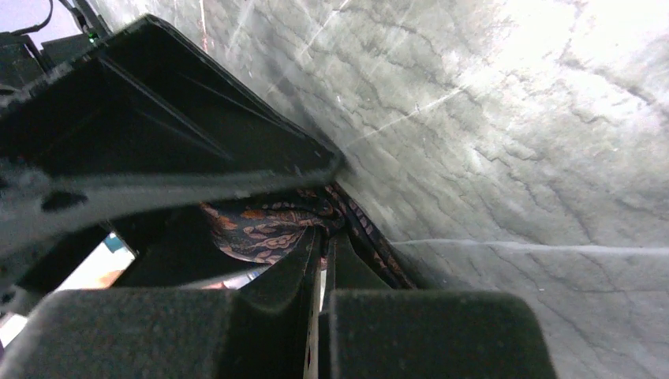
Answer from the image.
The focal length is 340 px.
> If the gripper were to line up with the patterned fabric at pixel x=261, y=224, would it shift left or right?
Left.
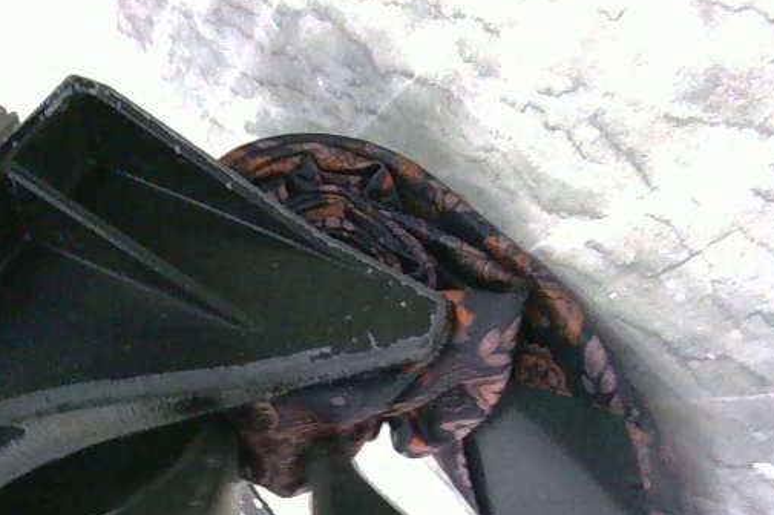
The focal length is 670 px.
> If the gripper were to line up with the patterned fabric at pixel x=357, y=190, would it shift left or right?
Right.
